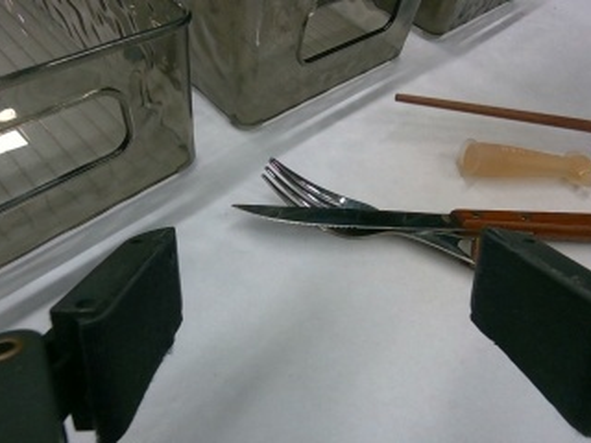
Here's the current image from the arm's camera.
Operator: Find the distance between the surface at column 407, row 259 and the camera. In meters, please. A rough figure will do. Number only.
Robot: 0.19
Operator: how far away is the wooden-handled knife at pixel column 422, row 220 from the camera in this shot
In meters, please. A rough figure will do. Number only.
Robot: 0.19
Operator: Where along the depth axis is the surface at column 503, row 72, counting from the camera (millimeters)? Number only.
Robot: 301
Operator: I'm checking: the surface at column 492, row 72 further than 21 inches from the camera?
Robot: no
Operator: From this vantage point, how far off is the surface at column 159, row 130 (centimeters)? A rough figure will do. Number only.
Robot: 17
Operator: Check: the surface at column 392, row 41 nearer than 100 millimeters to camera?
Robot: no
